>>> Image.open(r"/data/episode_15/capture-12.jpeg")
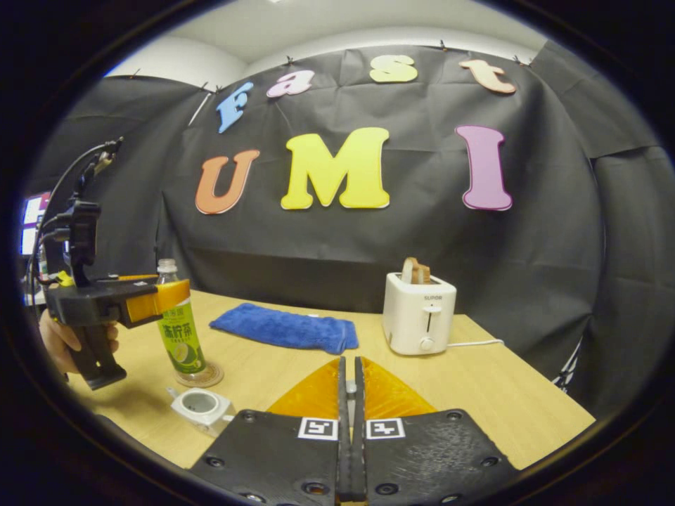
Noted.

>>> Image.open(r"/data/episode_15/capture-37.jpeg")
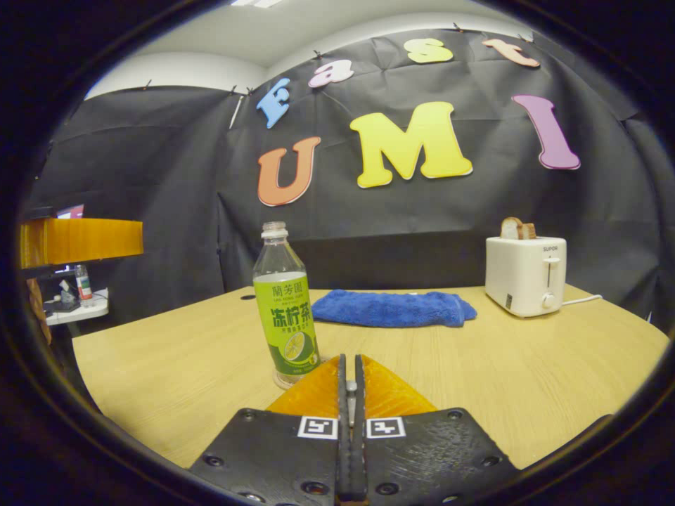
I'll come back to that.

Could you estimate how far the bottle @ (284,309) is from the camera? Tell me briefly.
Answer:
I'd say 22.4 centimetres.
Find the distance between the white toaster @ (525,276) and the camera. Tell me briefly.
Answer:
It's 31.6 centimetres away.
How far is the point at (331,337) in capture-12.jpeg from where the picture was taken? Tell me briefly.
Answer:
The depth is 48.9 centimetres.
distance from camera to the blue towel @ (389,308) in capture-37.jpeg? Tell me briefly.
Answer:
Close to 49.6 centimetres.
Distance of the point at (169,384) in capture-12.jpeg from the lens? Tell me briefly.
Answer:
Looks like 24.1 centimetres.
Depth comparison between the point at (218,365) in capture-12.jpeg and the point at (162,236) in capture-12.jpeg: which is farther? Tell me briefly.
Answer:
The point at (162,236) in capture-12.jpeg is farther.
